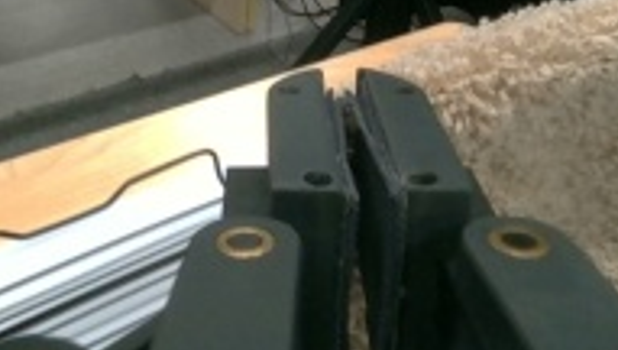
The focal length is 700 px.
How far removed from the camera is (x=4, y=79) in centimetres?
157.8

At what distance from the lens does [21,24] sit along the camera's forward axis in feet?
5.829

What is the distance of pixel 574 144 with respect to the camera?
0.483 ft

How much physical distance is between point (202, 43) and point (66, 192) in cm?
138.3

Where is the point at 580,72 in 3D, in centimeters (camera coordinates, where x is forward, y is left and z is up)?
(13.9, -5.3, 2.0)

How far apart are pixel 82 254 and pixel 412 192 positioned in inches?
14.57

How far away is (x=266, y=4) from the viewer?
74.34 inches

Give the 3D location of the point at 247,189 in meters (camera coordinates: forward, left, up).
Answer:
(0.092, 0.008, -0.002)

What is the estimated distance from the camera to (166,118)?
1.850 ft

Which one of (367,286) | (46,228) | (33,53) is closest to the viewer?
(367,286)

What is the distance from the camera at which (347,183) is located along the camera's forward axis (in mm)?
84

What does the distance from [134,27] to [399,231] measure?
6.083 feet

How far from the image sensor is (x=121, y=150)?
52.4cm

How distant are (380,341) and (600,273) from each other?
1.17 inches

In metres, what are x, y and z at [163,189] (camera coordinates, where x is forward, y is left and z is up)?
(0.469, 0.098, -0.009)

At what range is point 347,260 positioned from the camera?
0.084m

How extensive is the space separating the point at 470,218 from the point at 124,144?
0.476 metres

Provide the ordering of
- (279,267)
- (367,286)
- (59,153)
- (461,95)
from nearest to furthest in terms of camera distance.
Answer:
(279,267), (367,286), (461,95), (59,153)

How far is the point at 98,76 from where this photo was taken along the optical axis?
163.9 cm

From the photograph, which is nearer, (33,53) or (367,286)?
(367,286)

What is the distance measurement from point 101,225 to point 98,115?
1151mm

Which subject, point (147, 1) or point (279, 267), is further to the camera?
point (147, 1)

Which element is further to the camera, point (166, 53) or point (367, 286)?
point (166, 53)
